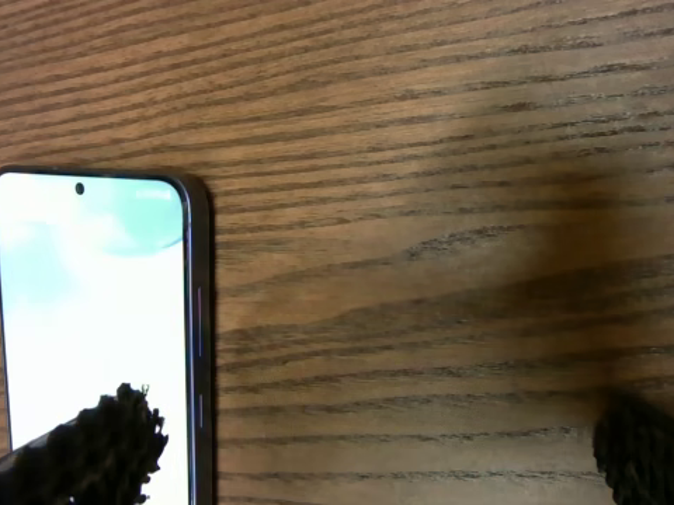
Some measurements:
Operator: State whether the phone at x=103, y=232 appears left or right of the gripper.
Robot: left
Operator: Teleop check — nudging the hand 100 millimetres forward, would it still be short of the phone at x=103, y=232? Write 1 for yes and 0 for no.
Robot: 0
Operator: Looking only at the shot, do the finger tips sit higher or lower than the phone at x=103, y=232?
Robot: lower
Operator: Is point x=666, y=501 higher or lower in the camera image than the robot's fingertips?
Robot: lower
